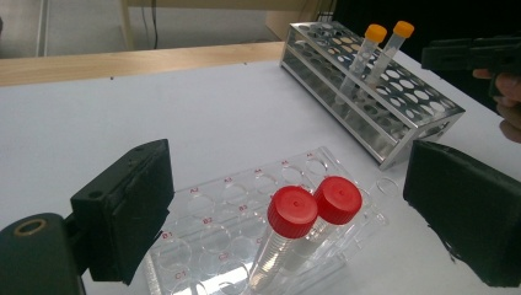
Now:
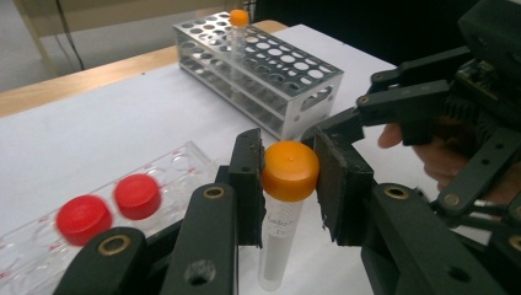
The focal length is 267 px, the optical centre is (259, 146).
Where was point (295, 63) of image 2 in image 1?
[415, 90]
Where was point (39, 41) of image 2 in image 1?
[127, 9]
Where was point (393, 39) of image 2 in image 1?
[477, 83]
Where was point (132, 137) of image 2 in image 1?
[235, 123]
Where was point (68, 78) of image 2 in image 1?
[173, 51]
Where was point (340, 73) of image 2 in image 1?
[462, 111]
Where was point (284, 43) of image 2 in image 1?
[400, 67]
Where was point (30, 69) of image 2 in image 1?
[108, 33]
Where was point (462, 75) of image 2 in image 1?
out of view
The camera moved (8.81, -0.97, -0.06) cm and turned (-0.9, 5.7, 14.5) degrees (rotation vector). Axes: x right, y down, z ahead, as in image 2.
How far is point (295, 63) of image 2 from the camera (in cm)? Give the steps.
Same point in image 1: (415, 90)
Lens distortion: small
With the camera's turn undone = (415, 90) rotated by (0.9, -5.7, -14.5) degrees = (364, 56)
Parallax in x = 364 − 295 = 69 px
Pixels from centre = 364 − 259 = 105 px
Depth = (focal length × move right − pixels from centre × move ahead) / parallax = (267 × 8.81 − 105 × (-0.06)) / 69 = (2352.27 − (-6.3)) / 69 = 2358.57 / 69 = 34.2 cm
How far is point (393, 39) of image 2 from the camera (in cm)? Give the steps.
Same point in image 1: (477, 83)
Lens distortion: small
With the camera's turn undone = (477, 83) rotated by (0.9, -5.7, -14.5) degrees = (416, 37)
Parallax in x = 416 − 393 = 23 px
Pixels from centre = 416 − 259 = 157 px
Depth = (focal length × move right − pixels from centre × move ahead) / parallax = (267 × 8.81 − 157 × (-0.06)) / 23 = (2352.27 − (-9.42)) / 23 = 2361.69 / 23 = 102.7 cm
